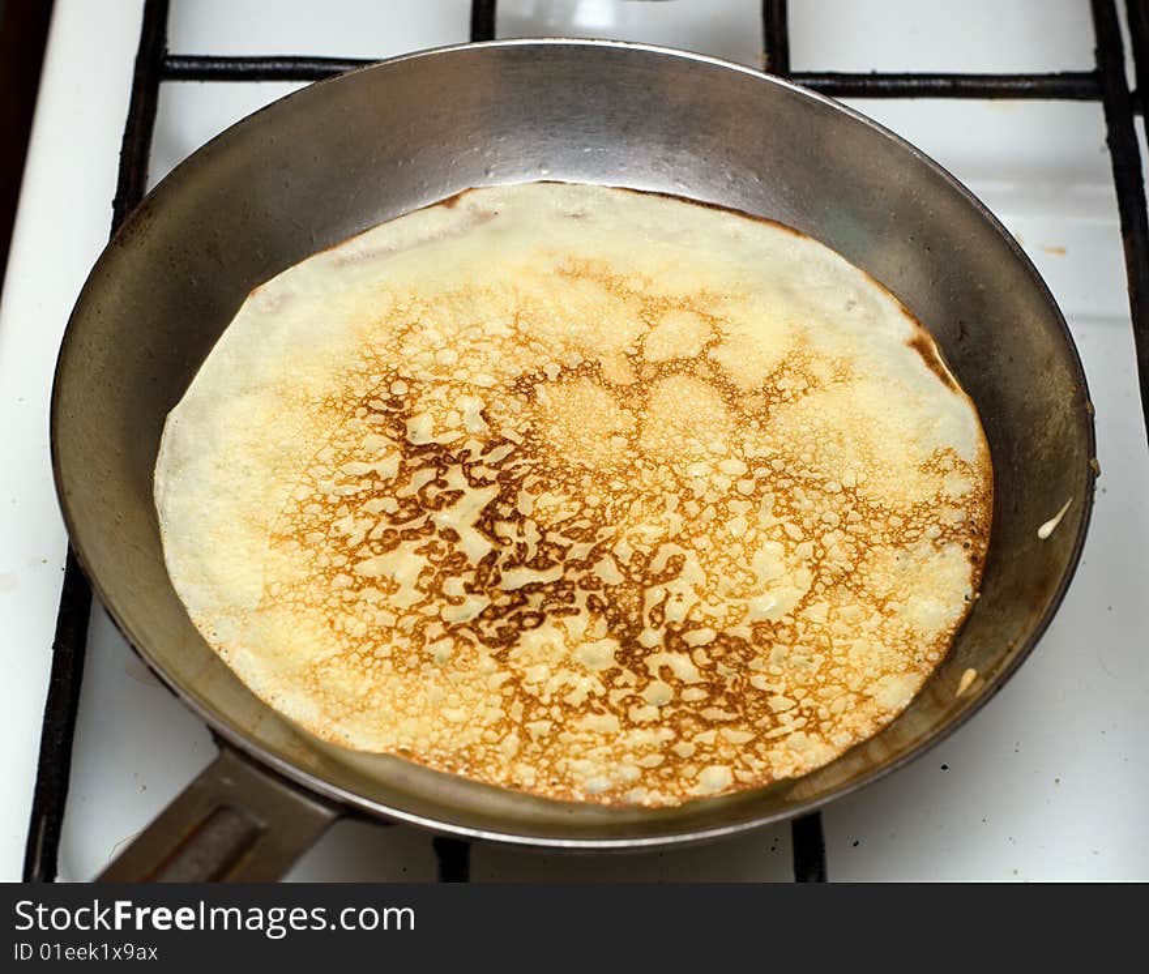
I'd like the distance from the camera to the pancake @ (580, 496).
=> 542 millimeters
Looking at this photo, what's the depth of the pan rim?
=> 445 millimeters
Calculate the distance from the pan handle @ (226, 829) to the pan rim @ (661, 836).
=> 91 millimeters
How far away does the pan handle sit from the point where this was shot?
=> 442 millimeters
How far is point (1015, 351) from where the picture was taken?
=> 559 millimeters
